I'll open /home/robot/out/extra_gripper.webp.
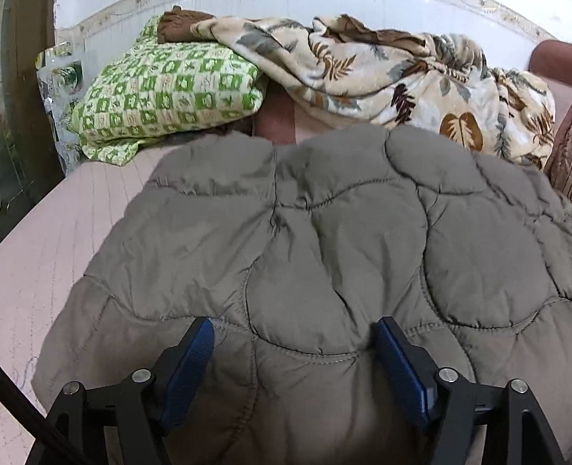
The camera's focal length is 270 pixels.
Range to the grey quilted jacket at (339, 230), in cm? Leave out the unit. 13.8
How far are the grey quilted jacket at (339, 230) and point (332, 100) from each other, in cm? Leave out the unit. 43.5
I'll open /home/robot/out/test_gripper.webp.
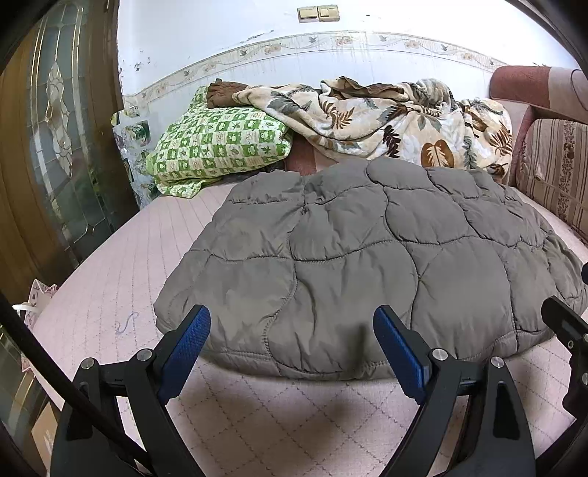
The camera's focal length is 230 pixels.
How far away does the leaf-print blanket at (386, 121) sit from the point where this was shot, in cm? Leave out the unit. 55.6
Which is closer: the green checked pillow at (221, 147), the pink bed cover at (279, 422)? pink bed cover
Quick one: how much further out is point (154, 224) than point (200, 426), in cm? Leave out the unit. 39.8
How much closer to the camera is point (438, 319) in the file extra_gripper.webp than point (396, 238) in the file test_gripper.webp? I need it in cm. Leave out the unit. 7.9
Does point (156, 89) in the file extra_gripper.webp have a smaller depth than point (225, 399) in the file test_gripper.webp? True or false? False.
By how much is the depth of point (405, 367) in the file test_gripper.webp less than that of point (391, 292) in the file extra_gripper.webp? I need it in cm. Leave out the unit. 3.9
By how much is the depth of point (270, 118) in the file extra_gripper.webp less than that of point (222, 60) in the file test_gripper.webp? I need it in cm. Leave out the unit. 16.2
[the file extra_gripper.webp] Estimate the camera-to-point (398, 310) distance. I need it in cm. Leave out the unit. 10.3
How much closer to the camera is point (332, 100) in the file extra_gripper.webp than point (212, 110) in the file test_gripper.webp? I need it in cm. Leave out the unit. 15.9
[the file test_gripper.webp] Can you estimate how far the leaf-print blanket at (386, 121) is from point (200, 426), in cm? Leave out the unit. 75.7
